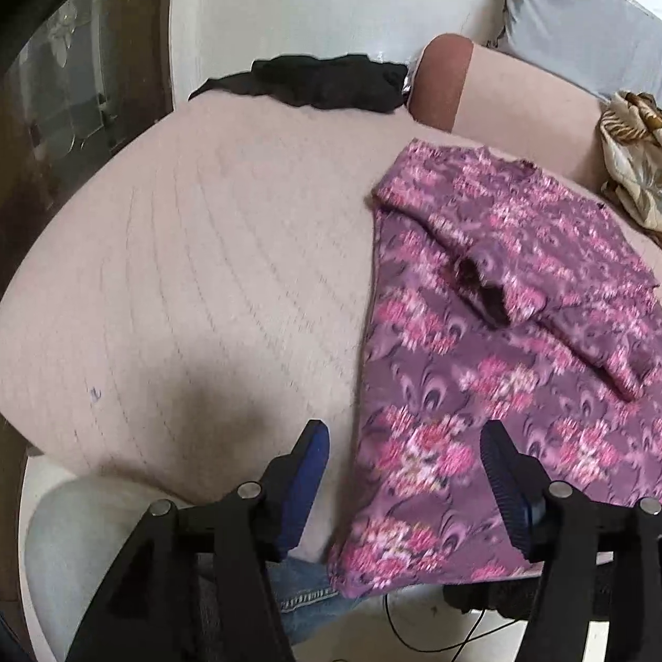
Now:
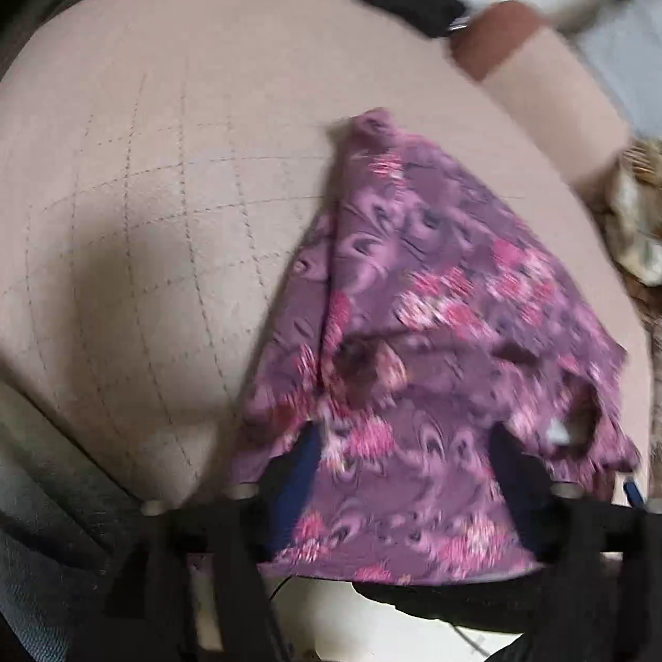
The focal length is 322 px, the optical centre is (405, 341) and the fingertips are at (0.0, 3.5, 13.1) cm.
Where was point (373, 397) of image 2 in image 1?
[448, 428]
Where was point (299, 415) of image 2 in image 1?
[394, 458]
